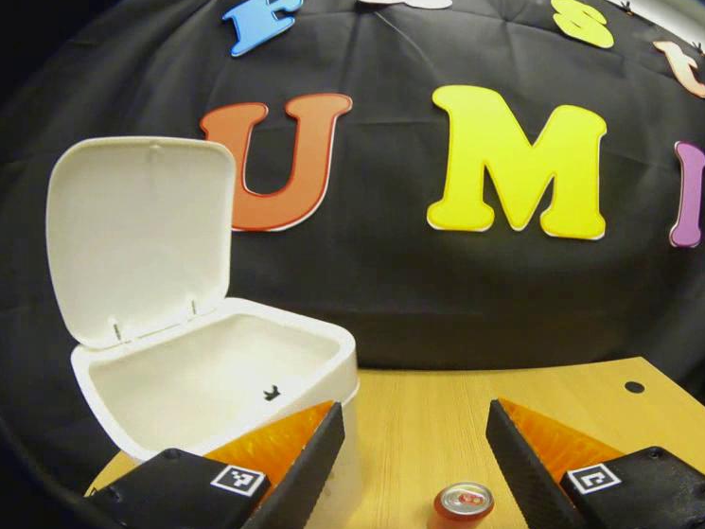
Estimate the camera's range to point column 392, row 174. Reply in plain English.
Point column 392, row 174 appears at a camera distance of 478 mm.

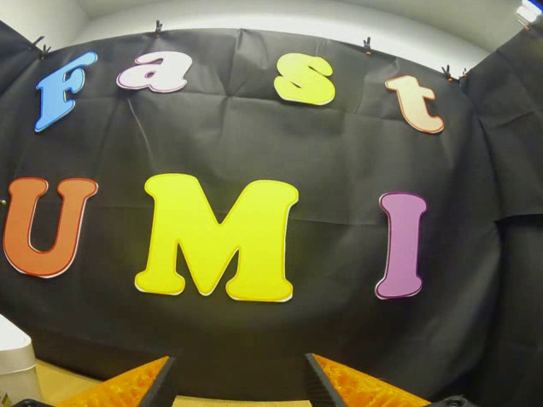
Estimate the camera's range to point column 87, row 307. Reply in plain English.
Point column 87, row 307 appears at a camera distance of 516 mm.

